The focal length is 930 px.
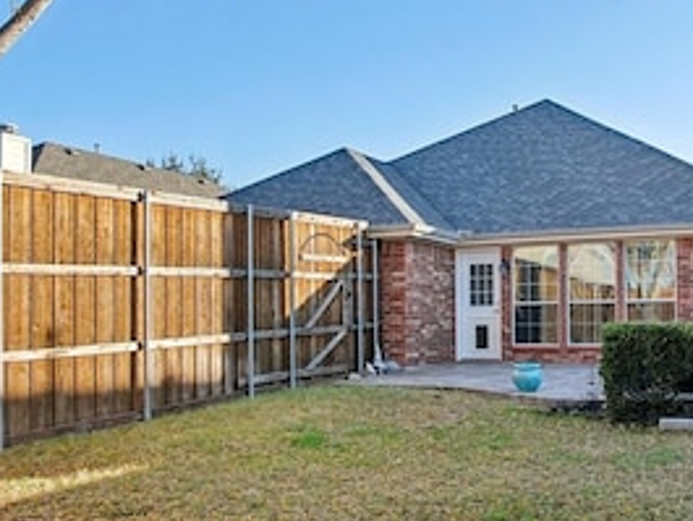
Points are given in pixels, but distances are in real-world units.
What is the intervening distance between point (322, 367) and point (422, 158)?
24.5 feet

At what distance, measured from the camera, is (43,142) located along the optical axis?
2064 centimetres

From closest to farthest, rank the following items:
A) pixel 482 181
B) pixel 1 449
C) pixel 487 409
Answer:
pixel 1 449
pixel 487 409
pixel 482 181

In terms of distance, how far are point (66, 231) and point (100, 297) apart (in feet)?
2.53

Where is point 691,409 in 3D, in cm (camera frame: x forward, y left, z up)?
(909, -349, -152)

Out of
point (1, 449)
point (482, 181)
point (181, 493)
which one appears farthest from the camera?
point (482, 181)

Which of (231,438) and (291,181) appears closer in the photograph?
(231,438)

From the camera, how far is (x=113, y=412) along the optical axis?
31.9ft

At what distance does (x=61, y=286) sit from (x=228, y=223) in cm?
263

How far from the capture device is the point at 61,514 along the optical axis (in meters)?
6.16

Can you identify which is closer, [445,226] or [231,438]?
[231,438]

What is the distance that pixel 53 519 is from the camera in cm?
605

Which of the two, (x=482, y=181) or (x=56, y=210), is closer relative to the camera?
(x=56, y=210)

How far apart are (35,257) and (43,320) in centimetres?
57

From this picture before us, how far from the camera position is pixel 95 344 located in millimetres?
9497

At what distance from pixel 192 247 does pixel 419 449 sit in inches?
155

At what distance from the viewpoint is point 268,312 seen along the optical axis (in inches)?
477

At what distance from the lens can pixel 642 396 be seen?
30.3 feet

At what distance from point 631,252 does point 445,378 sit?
4.22 m

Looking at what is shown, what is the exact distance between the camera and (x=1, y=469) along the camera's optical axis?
7708mm

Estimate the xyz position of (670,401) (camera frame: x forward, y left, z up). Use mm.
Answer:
(9120, -3277, -1437)

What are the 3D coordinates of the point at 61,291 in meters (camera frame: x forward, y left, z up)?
(9.11, 2.55, -0.26)

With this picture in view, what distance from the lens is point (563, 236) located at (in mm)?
15283
